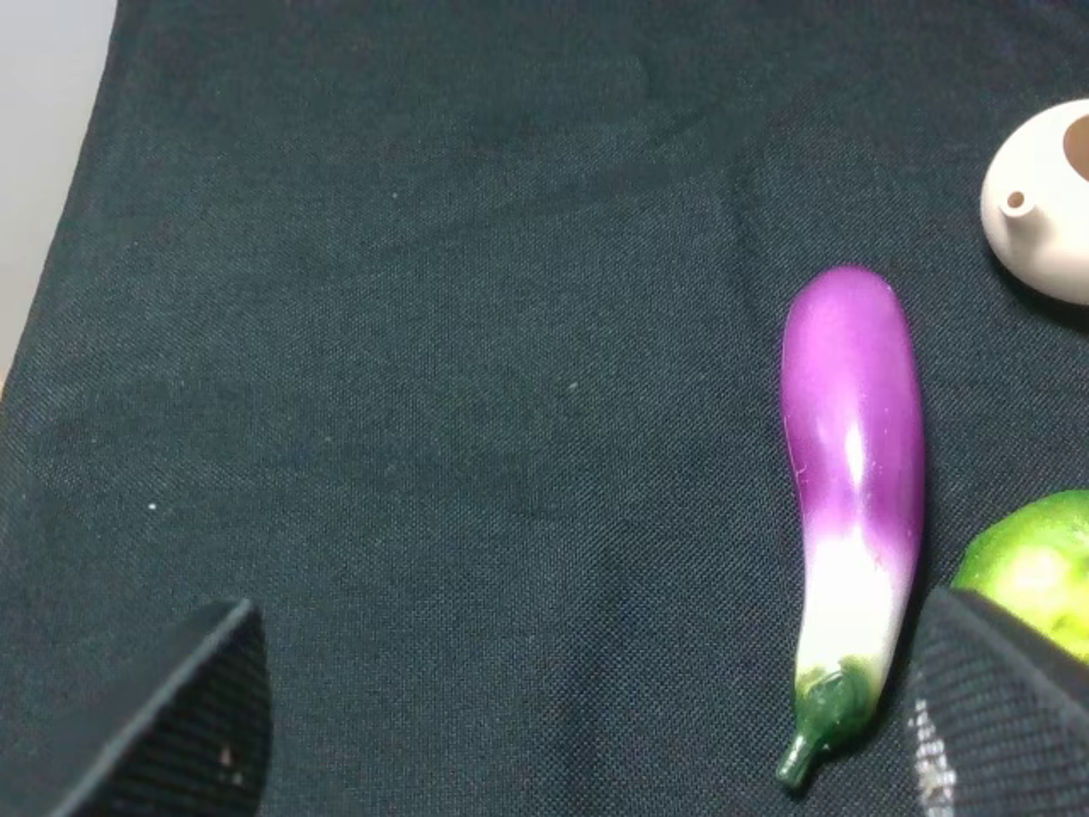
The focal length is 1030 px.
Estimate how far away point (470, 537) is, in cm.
38.8
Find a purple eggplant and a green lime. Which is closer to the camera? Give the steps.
Purple eggplant: pixel (853, 400), depth ≈ 36.9 cm
Green lime: pixel (1026, 562), depth ≈ 32.5 cm
Compare the depths: 32.5 < 36.9
Answer: green lime
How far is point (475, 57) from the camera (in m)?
0.527
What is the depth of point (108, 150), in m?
0.499
